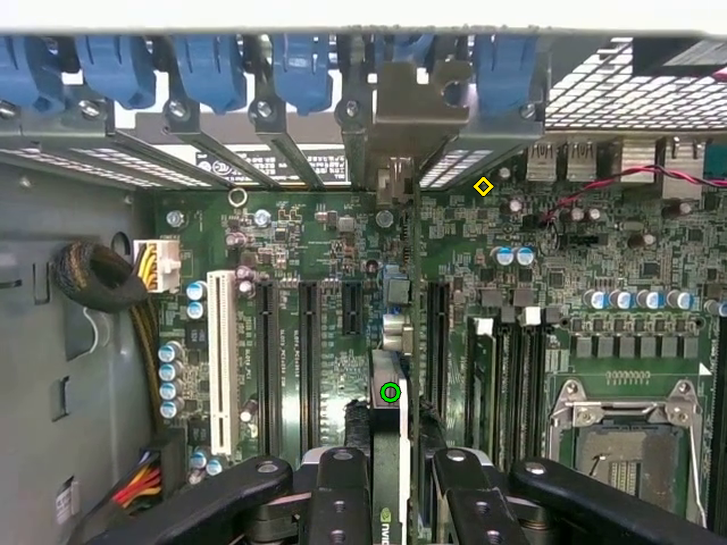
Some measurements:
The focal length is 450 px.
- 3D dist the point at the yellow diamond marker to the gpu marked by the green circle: 11.7 centimeters
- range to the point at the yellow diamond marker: 21.2 centimeters
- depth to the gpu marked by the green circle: 14.1 centimeters
